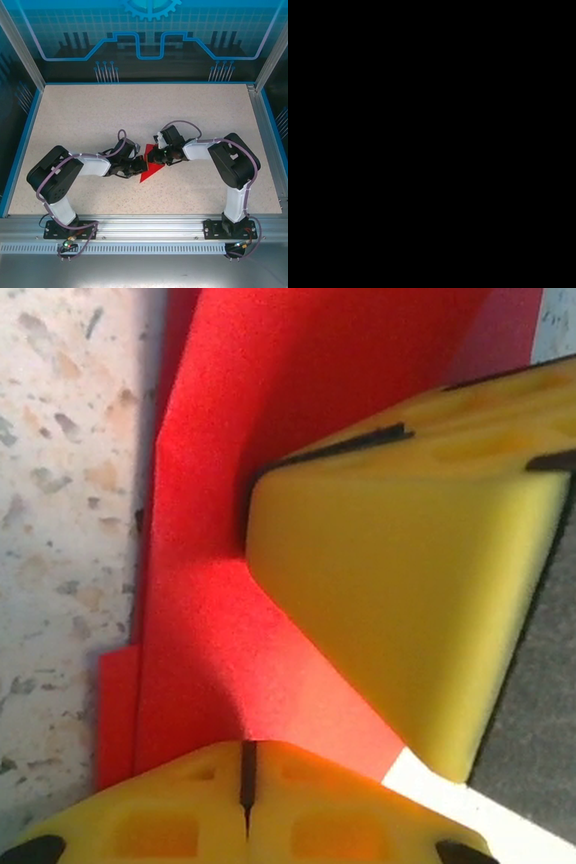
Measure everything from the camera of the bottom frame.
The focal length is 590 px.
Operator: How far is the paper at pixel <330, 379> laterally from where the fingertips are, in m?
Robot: Right by 0.012 m
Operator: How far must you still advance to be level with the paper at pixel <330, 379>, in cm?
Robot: 2.2 cm
